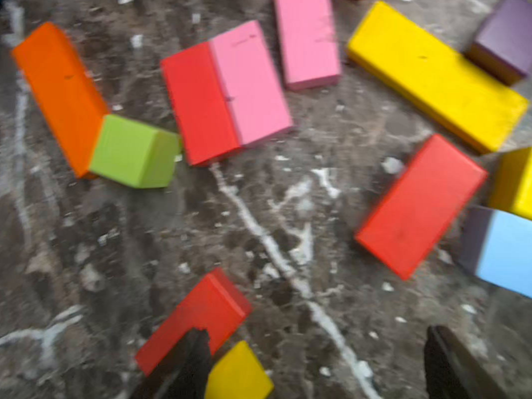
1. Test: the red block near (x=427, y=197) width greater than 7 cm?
No.
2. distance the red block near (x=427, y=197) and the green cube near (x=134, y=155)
Approximately 14.5 cm.
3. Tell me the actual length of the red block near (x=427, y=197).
Approximately 5.8 cm.
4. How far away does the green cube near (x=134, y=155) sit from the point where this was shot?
Approximately 17.2 cm.
